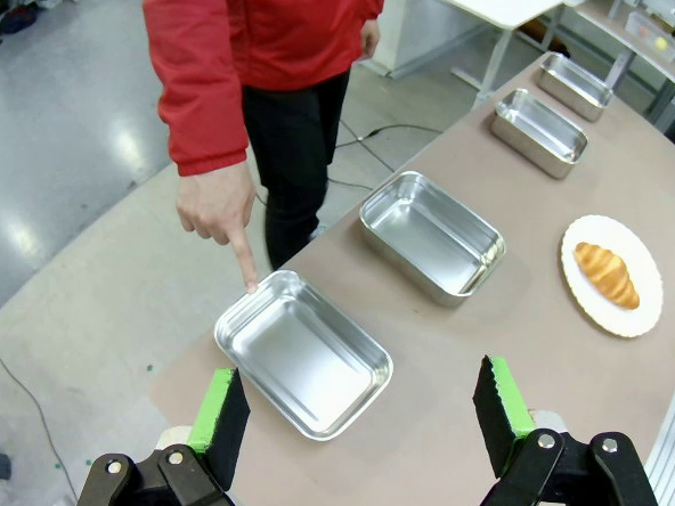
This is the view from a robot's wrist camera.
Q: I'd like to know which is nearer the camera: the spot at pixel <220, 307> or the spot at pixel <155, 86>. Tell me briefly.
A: The nearer one is the spot at pixel <220, 307>.
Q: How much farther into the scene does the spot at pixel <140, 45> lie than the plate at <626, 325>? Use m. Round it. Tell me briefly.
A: Looks like 1.8 m.
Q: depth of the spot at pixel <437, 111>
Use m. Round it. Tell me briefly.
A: Roughly 2.1 m from the viewpoint.
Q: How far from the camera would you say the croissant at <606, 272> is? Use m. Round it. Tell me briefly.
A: Maybe 0.5 m.
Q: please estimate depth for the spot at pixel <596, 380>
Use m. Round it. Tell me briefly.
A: About 0.5 m.
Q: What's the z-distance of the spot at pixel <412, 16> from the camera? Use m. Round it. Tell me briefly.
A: Roughly 1.9 m from the viewpoint.
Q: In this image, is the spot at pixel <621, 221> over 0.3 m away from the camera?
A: Yes.
